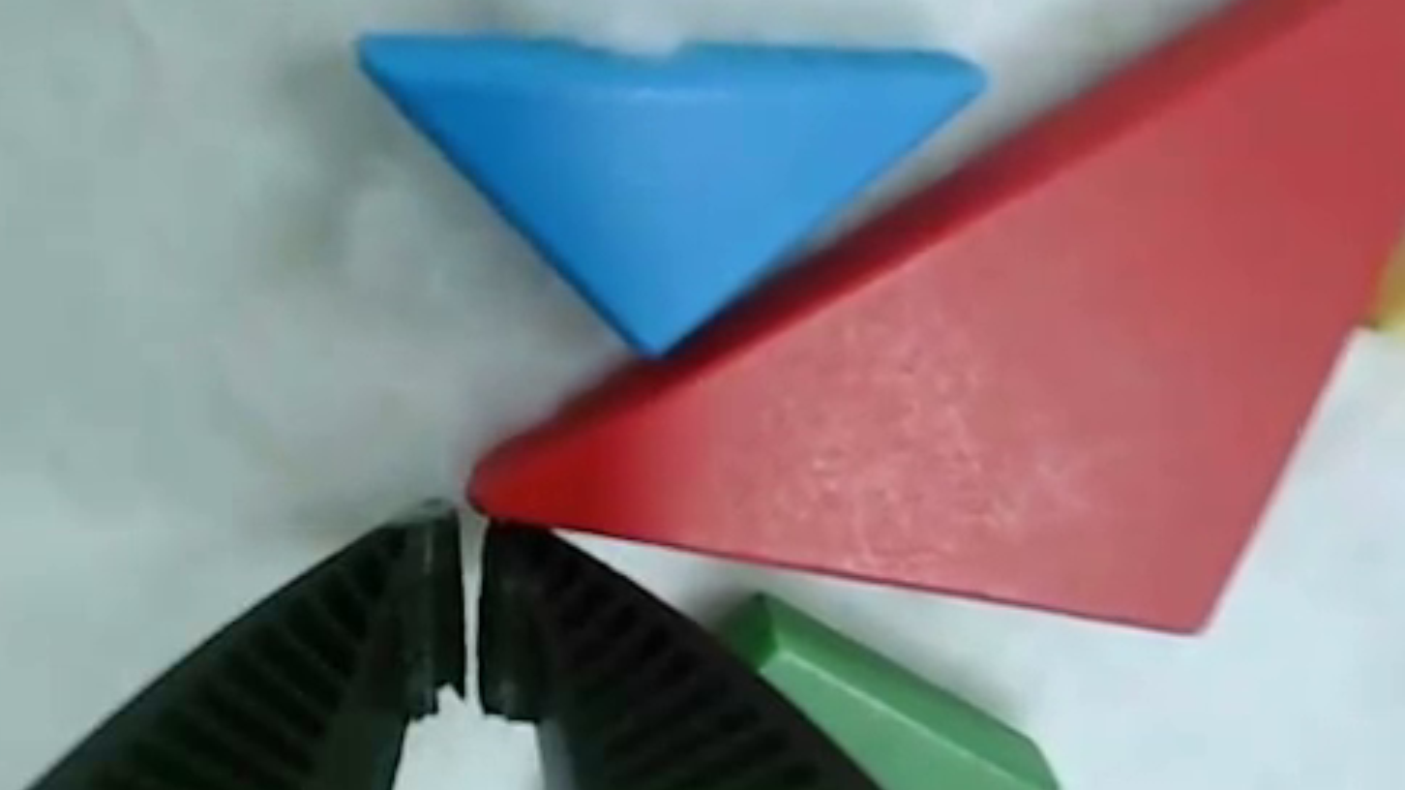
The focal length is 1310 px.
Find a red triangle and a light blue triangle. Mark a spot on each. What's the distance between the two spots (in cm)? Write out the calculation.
Red triangle: pixel (1005, 393), depth ≈ 11.1 cm
Light blue triangle: pixel (672, 161), depth ≈ 10.1 cm
Difference across the image ≈ 3.4 cm
Depth difference = 11.1 − 10.1 = 1.0 cm
Distance = √(difference across the image² + depth difference²) = √(3.4² + 1.0²) = 3.5 cm
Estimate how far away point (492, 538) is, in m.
0.120
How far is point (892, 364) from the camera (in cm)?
11.0
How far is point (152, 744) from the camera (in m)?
0.097
